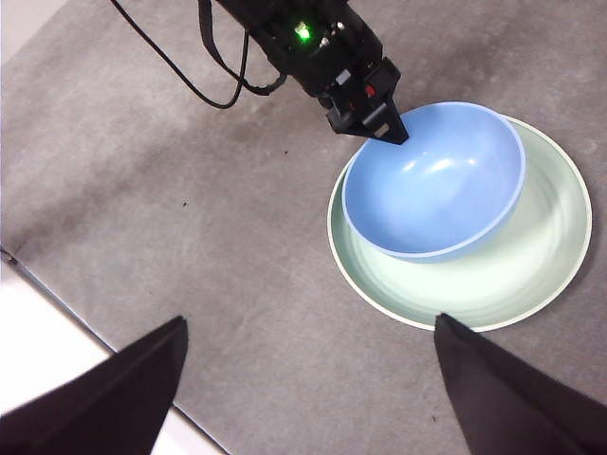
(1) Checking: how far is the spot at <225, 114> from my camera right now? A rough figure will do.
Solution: Somewhere near 0.50 meters.
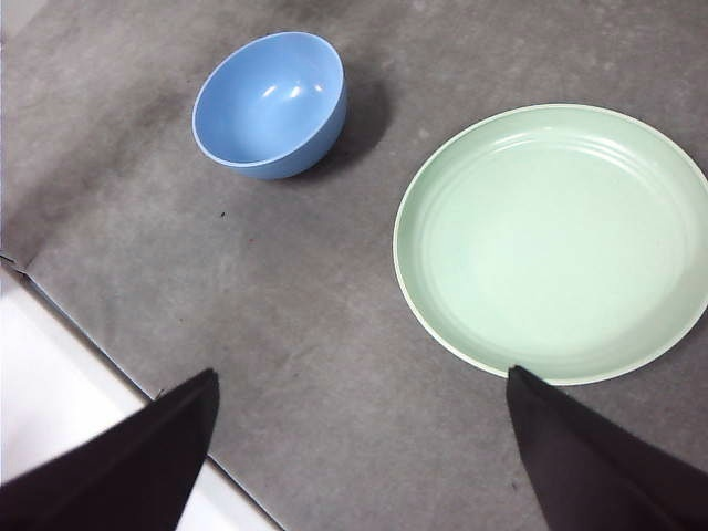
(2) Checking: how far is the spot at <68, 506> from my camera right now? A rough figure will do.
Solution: Somewhere near 0.07 meters.
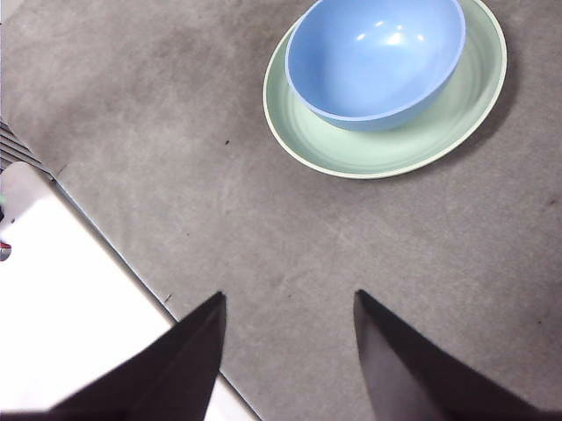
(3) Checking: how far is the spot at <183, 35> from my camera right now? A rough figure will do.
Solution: Somewhere near 0.47 meters.
